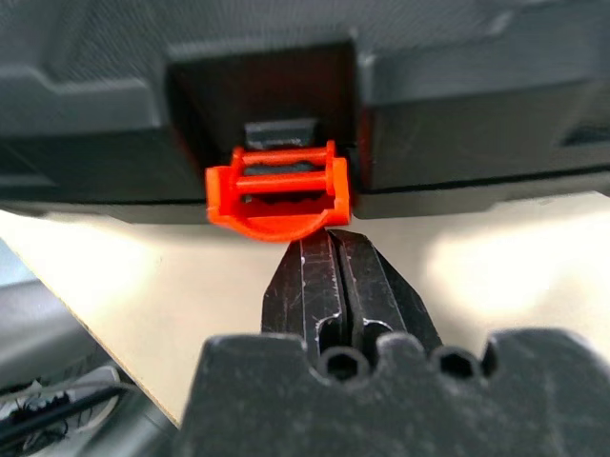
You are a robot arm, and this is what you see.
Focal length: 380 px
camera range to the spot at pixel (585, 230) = 116 millimetres
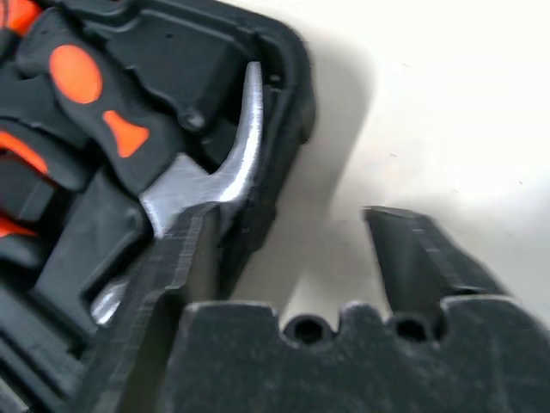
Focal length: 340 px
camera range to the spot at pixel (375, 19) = 122 millimetres
